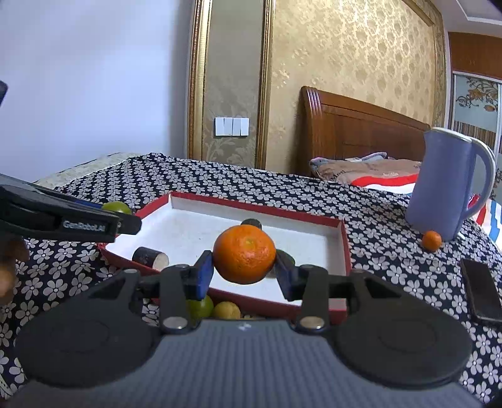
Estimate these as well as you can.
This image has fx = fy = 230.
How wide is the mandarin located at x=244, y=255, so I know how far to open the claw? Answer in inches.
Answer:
1.5
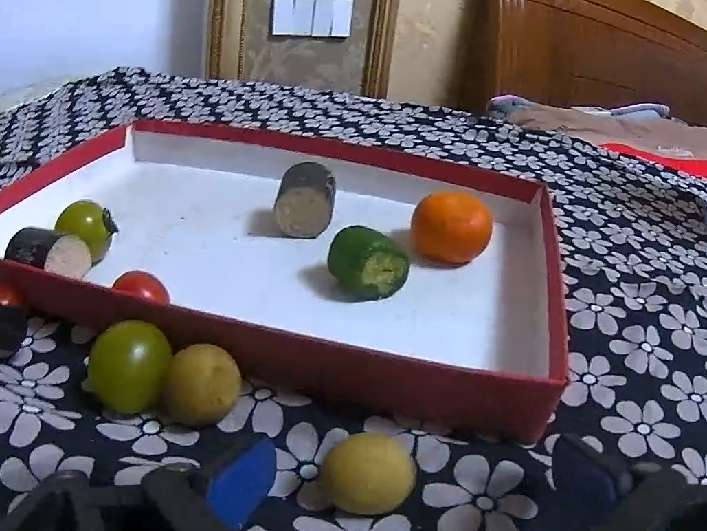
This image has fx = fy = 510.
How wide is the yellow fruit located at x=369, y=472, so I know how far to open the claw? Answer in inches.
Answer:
1.1
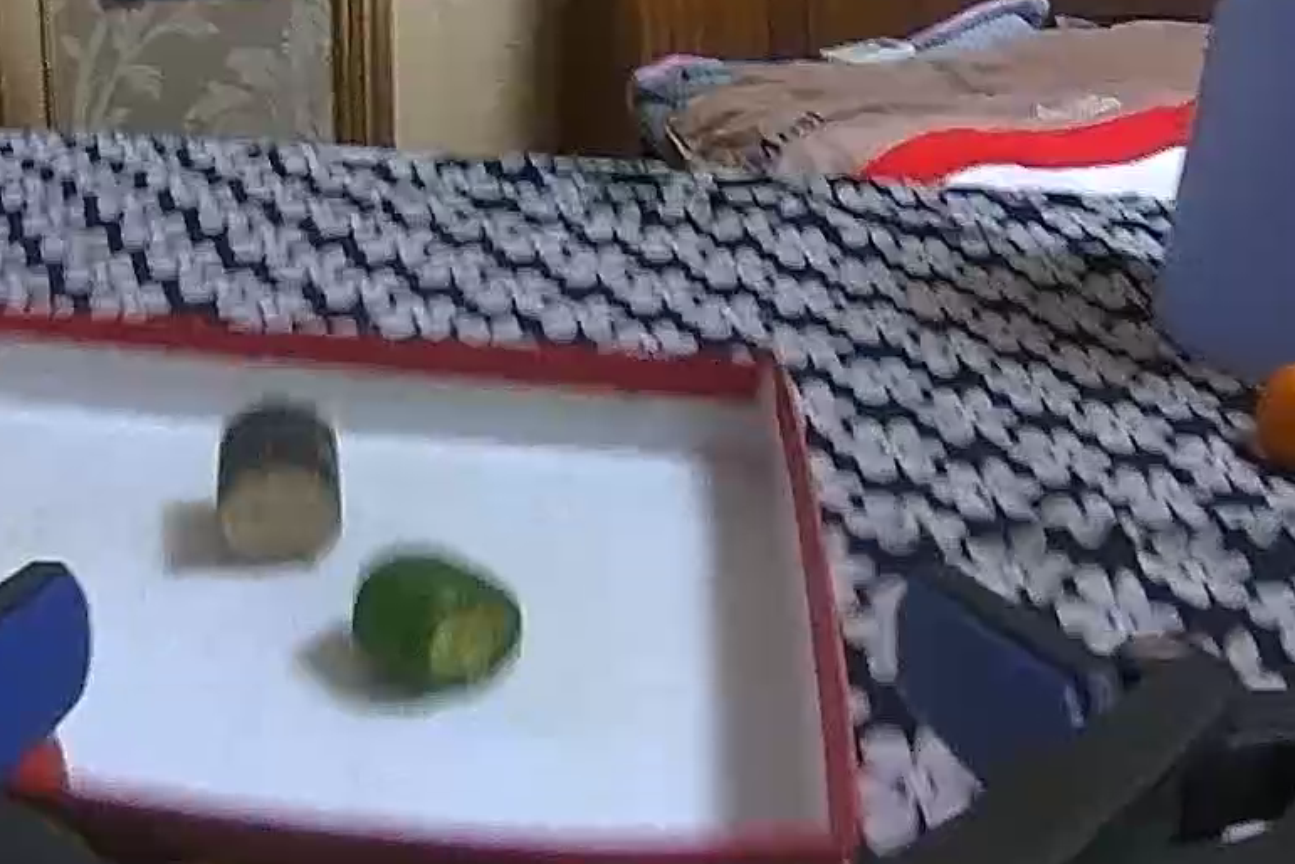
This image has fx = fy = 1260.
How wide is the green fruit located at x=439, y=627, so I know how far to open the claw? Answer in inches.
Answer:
1.6
